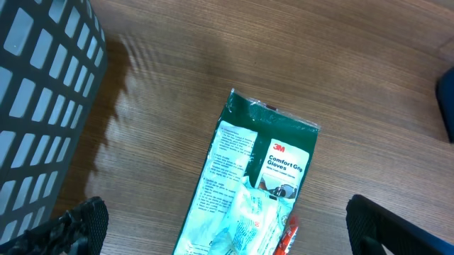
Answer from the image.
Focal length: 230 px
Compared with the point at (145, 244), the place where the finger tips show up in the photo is higher.
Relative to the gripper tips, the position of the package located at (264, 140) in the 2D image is higher.
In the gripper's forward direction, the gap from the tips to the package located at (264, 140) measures 194 mm.
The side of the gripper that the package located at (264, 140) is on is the right.
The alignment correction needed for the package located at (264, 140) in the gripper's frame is 48 mm right and 76 mm down.
